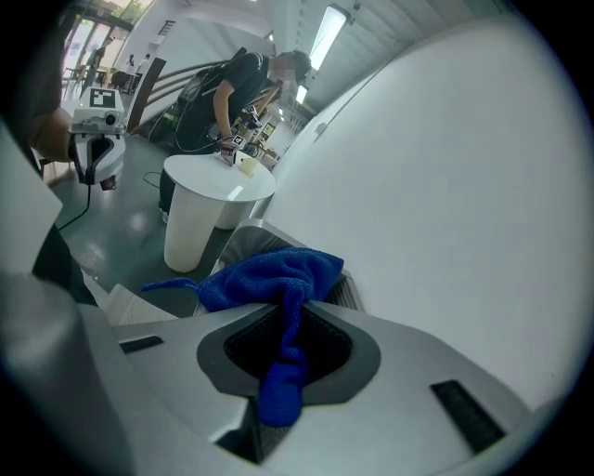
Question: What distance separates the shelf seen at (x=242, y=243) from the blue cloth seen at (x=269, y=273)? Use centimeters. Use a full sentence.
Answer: The 3D distance between the shelf seen at (x=242, y=243) and the blue cloth seen at (x=269, y=273) comes to 3.5 cm.

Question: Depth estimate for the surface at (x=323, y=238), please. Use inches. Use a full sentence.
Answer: The surface at (x=323, y=238) is at a depth of 10.0 in.

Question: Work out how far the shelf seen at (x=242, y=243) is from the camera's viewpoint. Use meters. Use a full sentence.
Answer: The camera is separated from the shelf seen at (x=242, y=243) by 0.115 m.

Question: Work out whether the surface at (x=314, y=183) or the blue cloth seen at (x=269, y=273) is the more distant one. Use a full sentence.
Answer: Between the surface at (x=314, y=183) and the blue cloth seen at (x=269, y=273), the object deeper in the scene is the surface at (x=314, y=183).

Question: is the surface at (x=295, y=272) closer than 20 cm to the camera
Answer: yes

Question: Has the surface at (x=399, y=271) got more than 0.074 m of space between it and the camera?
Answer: yes

